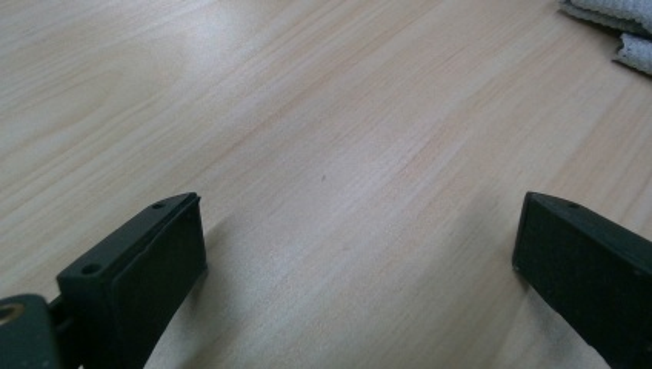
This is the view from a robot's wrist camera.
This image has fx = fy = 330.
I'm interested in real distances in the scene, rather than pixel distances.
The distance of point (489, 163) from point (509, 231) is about 2.5 cm.
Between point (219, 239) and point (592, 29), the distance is 17.8 cm.
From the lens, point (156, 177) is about 11.1 cm away.
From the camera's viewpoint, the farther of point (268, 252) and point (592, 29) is point (592, 29).
